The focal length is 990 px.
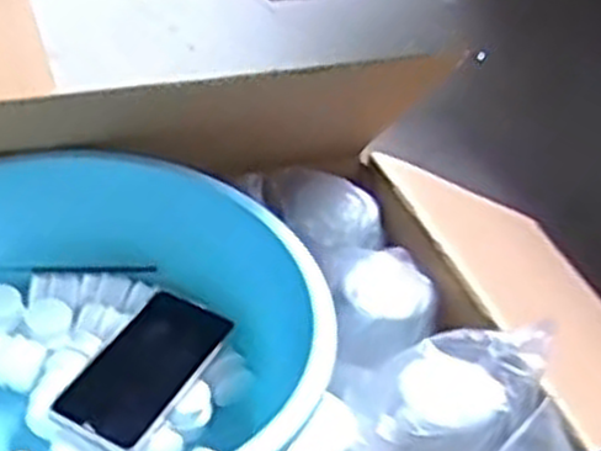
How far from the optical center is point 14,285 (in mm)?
829

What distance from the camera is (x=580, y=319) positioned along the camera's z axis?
1122 mm

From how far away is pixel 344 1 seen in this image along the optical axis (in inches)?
90.69

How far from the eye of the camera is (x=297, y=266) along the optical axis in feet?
2.562

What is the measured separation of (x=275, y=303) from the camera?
80.4 centimetres

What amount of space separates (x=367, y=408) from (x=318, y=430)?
0.044 meters

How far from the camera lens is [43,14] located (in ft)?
6.899

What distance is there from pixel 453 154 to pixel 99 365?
1250 millimetres

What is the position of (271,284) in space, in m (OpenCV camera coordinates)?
(-0.026, 0.048, 0.802)

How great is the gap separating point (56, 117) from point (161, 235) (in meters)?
0.137

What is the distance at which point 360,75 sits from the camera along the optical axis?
85.9cm

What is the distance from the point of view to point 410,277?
946 millimetres

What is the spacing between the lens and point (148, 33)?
2031 millimetres

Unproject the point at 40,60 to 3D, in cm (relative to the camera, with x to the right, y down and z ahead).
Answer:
(-36.4, -22.8, 133.6)

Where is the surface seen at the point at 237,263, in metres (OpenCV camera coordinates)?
(-0.055, 0.031, 0.815)
